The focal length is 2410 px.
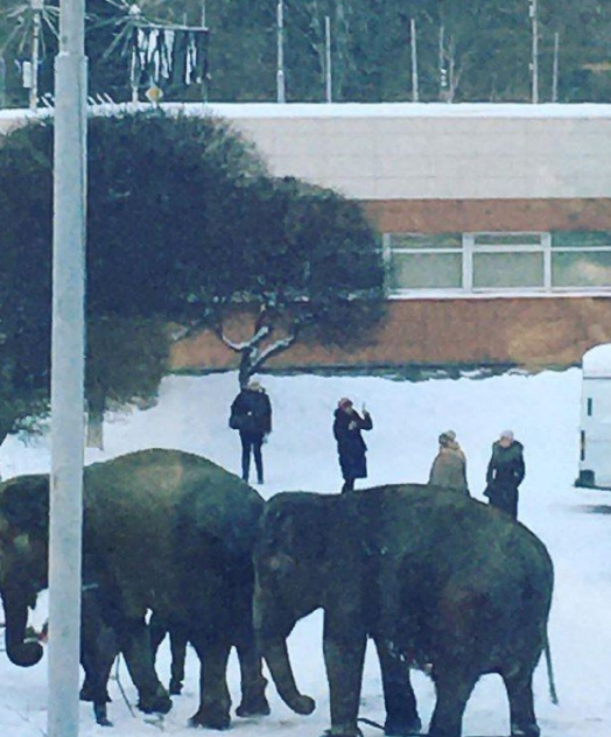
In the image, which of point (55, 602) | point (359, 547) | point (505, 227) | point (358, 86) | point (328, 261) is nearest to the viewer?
point (55, 602)

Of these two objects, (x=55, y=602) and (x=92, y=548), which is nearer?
(x=55, y=602)

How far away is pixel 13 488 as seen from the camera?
17702mm

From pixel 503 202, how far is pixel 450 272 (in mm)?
1495

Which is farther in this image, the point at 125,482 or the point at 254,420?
the point at 254,420

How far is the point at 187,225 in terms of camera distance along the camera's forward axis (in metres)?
33.3

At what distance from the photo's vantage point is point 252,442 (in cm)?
2951

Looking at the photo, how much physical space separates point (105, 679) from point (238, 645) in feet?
3.21

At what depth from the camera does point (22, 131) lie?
33476 mm

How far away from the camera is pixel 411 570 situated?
52.6 ft

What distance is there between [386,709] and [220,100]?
55248 millimetres

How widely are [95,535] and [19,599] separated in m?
0.71

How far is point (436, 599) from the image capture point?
16.0 meters

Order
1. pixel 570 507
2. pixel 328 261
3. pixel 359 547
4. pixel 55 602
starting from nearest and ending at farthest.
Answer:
pixel 55 602 → pixel 359 547 → pixel 570 507 → pixel 328 261

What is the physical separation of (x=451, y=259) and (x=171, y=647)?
2362 cm

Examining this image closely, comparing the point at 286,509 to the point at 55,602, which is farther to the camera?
the point at 286,509

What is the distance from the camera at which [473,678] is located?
628 inches

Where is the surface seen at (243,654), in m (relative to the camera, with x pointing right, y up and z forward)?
(-0.45, -2.06, 17.37)

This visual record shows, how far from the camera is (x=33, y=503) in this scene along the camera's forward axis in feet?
57.9

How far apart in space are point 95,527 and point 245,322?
20.1 m

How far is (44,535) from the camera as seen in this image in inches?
696

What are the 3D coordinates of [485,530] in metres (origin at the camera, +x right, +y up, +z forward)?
(1.20, -1.07, 16.00)

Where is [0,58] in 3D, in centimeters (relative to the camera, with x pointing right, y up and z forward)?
(-788, 800, 6217)
